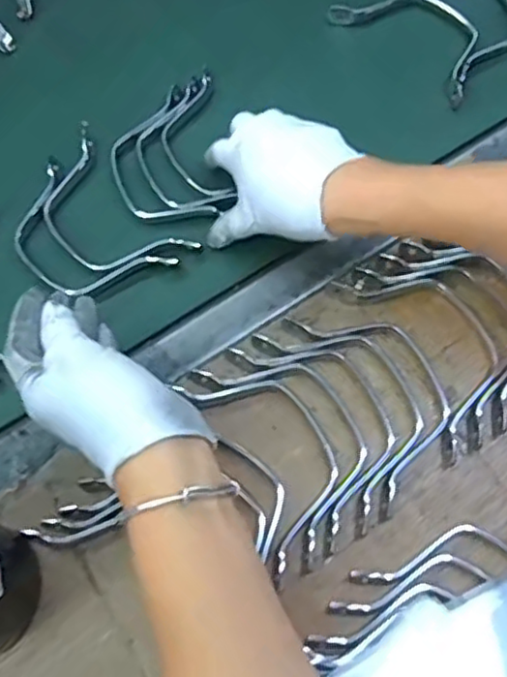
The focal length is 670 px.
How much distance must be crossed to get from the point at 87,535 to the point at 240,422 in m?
0.116

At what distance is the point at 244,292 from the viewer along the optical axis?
0.486m

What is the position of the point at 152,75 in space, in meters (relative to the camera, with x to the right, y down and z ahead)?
(-0.086, -0.224, 0.556)

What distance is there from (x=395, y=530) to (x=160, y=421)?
0.576 ft

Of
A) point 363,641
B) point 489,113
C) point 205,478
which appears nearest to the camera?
point 205,478

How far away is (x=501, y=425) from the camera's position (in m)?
0.437

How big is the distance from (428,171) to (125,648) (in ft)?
1.085

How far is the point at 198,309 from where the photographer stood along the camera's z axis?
486mm

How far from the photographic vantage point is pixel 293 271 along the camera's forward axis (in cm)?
48.5

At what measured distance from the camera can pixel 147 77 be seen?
0.556m

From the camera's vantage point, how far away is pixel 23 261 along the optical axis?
0.499 m

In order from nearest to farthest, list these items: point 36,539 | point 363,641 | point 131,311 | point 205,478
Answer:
point 205,478 → point 363,641 → point 36,539 → point 131,311

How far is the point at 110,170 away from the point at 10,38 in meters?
0.181

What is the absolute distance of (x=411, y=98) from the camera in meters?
0.536

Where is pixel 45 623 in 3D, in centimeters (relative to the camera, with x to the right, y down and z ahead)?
(-12.4, 17.0, 42.2)

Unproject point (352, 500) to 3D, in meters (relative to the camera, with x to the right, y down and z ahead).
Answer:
(0.062, 0.101, 0.425)

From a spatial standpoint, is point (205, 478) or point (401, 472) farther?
point (401, 472)

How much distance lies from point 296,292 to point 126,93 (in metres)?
0.233

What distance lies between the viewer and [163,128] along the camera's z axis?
1.746 feet

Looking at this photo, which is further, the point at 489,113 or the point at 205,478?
the point at 489,113

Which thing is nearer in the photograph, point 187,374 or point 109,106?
point 187,374

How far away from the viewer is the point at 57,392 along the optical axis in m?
0.342

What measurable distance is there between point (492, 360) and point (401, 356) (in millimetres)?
63
